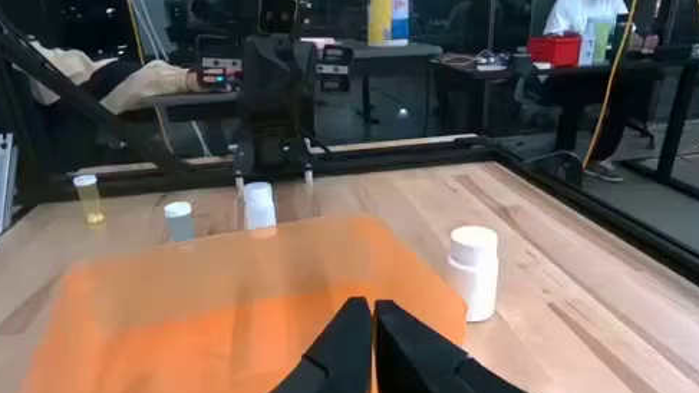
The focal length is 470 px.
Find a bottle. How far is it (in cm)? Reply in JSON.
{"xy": [475, 241], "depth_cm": 35.5}
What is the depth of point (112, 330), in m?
0.387
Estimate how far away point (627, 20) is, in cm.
256.9
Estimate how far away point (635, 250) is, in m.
0.471
